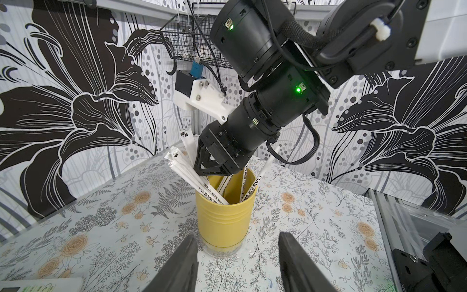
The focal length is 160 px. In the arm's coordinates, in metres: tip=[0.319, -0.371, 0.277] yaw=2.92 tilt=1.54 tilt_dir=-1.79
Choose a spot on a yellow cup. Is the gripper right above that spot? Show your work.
Yellow cup: at (224, 217)
Spot straight below the gripper: below the image
Gap right in the image: about -0.005 m
Gap up in the image: about 0.122 m
Image right, in the arm's axes = (cos(yaw), sin(yaw)) = (cos(2.92), sin(2.92)) = (-0.976, 0.220)
Image up, in the arm's axes = (-sin(yaw), cos(yaw)) = (-0.220, -0.976)
Move = gap right * image right + gap up * image up = -0.005 * (-0.976, 0.220) + 0.122 * (-0.220, -0.976) = (-0.022, -0.120) m
Goal = tip + move = (0.319, -0.371) + (-0.022, -0.120) = (0.297, -0.491) m
Length of the move = sqrt((-0.022)^2 + (-0.120)^2) = 0.122 m
Lined up (within 0.02 m)? 0.122 >= 0.02, so no
